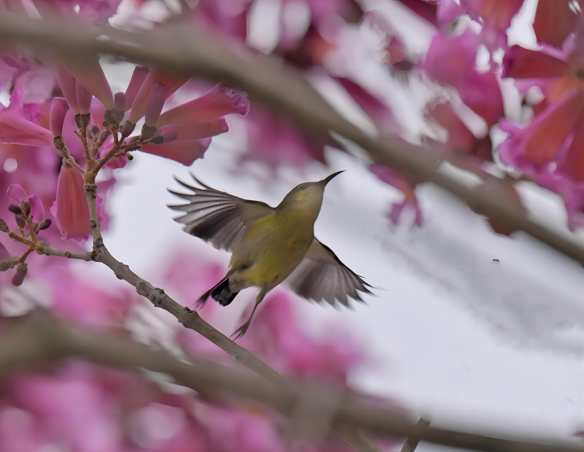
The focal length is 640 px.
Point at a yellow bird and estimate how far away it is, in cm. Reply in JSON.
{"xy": [268, 244], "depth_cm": 30.0}
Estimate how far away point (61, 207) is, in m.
0.283
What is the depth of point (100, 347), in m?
0.269
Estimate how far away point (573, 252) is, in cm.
30.6
